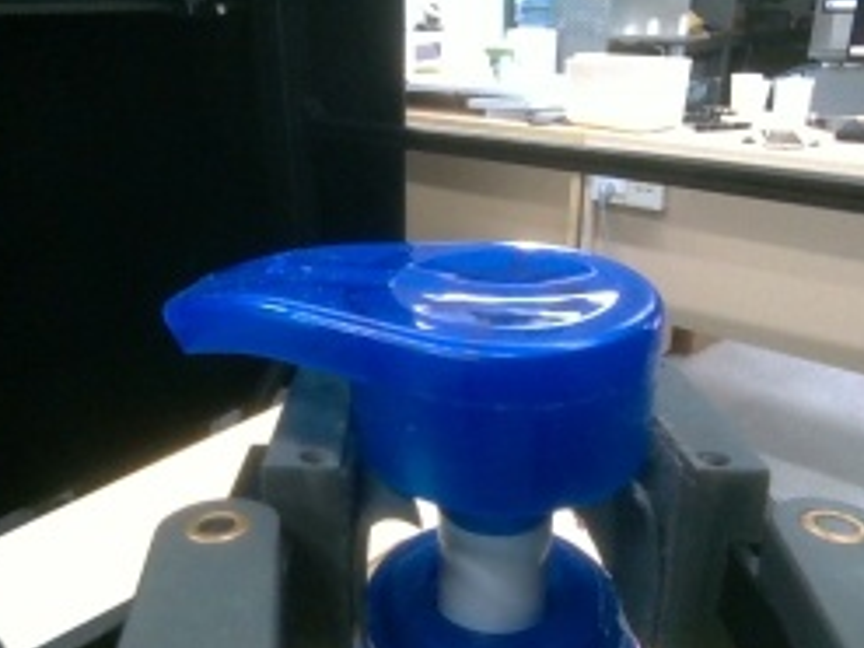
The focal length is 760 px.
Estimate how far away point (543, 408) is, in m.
0.067
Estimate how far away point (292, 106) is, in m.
1.516
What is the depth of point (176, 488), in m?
0.665
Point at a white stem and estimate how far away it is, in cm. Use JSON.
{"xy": [491, 572], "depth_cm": 7.9}
